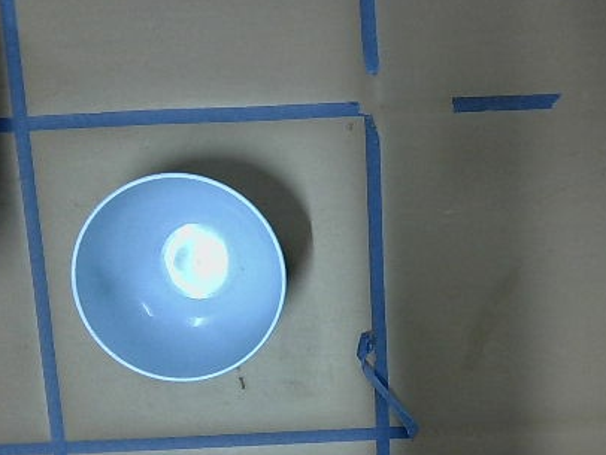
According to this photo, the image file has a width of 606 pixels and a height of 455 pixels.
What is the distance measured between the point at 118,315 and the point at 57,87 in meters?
0.16

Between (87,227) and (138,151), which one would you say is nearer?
(87,227)

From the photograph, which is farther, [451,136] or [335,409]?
[335,409]

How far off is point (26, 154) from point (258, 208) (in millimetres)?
163

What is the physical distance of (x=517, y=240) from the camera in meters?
0.48

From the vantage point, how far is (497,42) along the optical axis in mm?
455

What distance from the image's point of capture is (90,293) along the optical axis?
0.47 meters

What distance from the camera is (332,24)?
0.46 m

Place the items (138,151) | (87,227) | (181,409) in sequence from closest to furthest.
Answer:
(87,227) < (138,151) < (181,409)

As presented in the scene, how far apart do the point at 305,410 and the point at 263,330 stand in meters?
0.09

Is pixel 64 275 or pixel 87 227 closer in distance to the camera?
pixel 87 227

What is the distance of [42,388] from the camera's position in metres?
0.53

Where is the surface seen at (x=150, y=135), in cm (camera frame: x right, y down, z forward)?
(-10.5, -6.4, 48.8)

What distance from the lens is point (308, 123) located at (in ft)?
1.56

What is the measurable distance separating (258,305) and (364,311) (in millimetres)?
76

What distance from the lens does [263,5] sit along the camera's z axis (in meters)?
0.46

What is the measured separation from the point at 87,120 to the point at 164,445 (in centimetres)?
24.4

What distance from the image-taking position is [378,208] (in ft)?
1.59

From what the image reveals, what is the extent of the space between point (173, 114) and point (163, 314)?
0.462 ft

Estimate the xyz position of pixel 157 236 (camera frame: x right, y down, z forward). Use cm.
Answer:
(-10.1, 0.6, 49.5)

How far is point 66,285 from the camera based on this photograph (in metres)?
0.52

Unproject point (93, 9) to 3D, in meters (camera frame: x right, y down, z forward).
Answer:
(-0.139, -0.145, 0.474)

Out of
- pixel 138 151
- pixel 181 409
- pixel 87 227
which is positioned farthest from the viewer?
pixel 181 409
